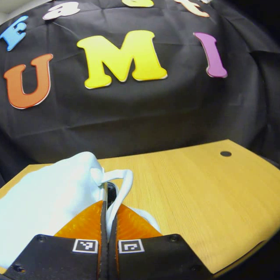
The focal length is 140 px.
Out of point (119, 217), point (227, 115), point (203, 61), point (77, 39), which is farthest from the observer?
point (227, 115)

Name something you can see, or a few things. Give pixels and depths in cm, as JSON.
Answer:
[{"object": "wooden worktop", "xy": [204, 202], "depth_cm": 27.9}]

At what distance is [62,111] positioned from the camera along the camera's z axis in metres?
0.50

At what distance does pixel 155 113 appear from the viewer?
0.55 meters

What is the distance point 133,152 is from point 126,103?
23.0 cm

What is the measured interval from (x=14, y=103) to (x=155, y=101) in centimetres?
67.4

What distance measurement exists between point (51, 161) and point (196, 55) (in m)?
0.90

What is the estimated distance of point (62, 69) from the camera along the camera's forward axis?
45.6 centimetres

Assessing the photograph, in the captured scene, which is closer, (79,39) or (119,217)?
(119,217)

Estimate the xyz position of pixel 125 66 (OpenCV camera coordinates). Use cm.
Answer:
(-4.3, -33.5, 48.6)

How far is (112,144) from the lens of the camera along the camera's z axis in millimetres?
575

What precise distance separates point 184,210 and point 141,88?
19.09 inches

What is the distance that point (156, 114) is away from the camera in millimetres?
555

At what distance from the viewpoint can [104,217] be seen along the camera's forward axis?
0.332 feet

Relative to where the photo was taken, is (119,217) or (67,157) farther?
(67,157)

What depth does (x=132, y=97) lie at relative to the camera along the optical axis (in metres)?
0.52

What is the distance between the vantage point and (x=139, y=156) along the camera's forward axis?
1.855ft

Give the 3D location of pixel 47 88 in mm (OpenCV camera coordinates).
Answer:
(-382, -259, 468)
